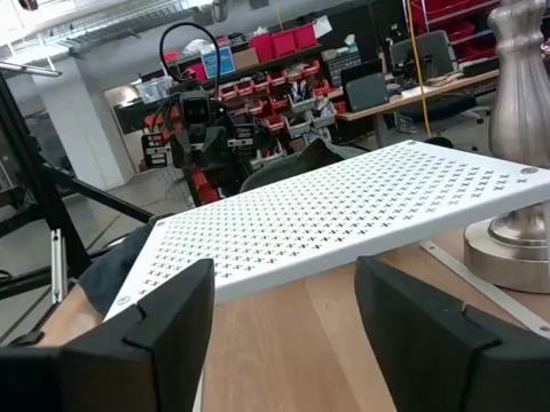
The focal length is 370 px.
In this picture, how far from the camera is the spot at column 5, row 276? 78.9 centimetres.
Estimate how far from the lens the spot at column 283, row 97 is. 233.8 centimetres.
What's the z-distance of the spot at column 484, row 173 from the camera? 29.1 centimetres.
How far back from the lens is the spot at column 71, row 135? 491.2 centimetres.
